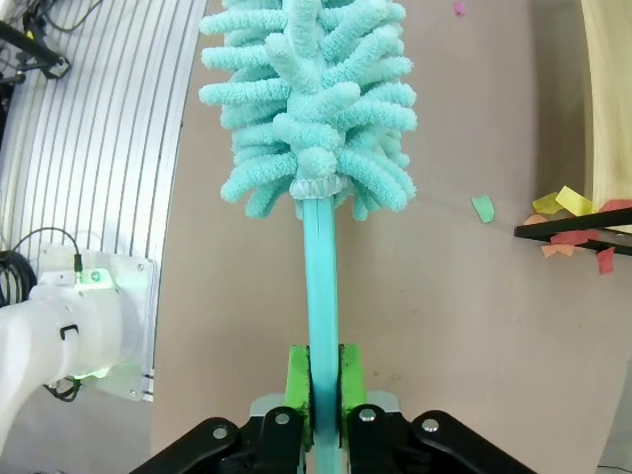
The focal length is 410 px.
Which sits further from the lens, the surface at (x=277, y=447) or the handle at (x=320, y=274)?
the handle at (x=320, y=274)
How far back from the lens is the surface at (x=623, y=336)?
15.8 inches
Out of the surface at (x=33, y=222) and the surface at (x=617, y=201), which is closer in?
the surface at (x=617, y=201)
